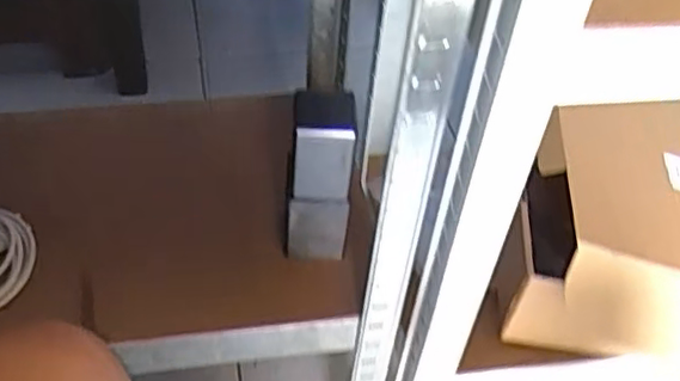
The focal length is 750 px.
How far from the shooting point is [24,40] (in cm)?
129.7

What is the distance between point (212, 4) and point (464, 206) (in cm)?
76.0

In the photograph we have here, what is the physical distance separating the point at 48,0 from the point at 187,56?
0.250m

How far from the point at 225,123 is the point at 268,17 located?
0.475 meters

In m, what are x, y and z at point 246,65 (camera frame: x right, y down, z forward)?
(-0.163, -0.220, 1.300)

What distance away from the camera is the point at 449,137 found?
50.7 centimetres

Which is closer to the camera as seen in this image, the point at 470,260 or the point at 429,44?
the point at 429,44

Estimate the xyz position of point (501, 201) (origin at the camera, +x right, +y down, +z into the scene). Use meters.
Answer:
(0.110, 0.007, 0.512)

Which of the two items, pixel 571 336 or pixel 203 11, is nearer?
pixel 571 336

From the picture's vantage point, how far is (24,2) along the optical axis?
4.028 feet

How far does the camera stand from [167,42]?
1.311m

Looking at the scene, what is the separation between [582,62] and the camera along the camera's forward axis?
0.430 metres

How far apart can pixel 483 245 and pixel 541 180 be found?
153 mm

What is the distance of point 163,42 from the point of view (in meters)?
1.316

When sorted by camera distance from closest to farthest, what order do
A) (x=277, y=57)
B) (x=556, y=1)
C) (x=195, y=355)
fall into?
(x=556, y=1) < (x=195, y=355) < (x=277, y=57)

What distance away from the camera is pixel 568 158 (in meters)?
0.652

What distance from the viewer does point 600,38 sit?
0.420 meters

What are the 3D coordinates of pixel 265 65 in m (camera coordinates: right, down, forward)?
(-0.130, -0.220, 1.301)

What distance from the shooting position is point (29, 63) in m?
1.341

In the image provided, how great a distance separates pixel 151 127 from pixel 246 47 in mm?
524

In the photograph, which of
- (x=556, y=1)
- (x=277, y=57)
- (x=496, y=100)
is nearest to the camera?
(x=556, y=1)

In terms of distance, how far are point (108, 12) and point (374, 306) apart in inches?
33.22

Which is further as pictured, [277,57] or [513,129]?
[277,57]
